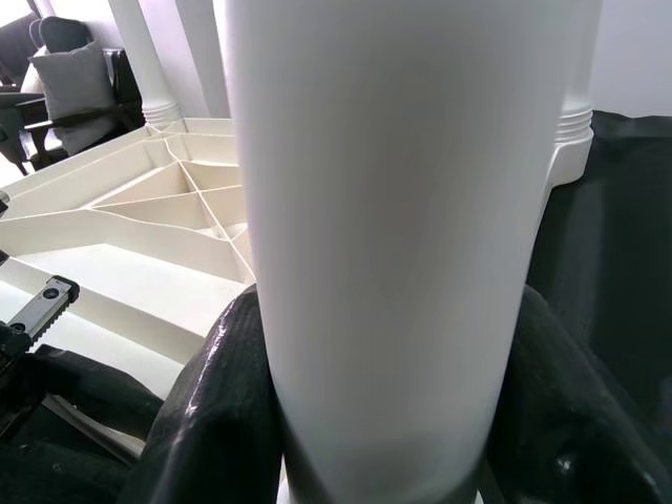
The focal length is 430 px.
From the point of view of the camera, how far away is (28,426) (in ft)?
0.634

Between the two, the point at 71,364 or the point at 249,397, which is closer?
the point at 249,397

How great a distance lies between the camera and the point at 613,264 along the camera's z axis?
28.8 cm

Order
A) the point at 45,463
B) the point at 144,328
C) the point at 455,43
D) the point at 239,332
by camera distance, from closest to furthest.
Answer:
the point at 455,43
the point at 239,332
the point at 45,463
the point at 144,328

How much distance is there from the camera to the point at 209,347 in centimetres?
6.2

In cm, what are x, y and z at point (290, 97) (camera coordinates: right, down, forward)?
(-0.5, -1.7, 4.9)

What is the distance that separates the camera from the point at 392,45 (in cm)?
4.3

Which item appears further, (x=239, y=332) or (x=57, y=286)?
(x=57, y=286)

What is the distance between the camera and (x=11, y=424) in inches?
7.10

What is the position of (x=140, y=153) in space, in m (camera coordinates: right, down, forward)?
(-0.253, -0.121, 0.542)

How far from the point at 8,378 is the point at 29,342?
16mm

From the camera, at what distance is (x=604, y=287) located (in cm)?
26.9

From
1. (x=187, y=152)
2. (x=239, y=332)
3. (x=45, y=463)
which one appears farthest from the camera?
(x=187, y=152)

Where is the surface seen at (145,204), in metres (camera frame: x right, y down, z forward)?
(-0.176, -0.040, 0.387)

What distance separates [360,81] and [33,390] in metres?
0.216

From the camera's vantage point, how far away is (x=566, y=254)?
11.83 inches

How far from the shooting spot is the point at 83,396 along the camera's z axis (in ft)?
0.630

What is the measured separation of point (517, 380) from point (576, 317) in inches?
8.85

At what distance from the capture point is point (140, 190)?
0.457 metres

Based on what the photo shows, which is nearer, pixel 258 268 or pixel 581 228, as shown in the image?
pixel 258 268

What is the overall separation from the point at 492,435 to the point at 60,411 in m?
0.205

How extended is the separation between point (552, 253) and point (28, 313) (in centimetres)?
31.3

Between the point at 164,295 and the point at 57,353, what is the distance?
11.5 cm
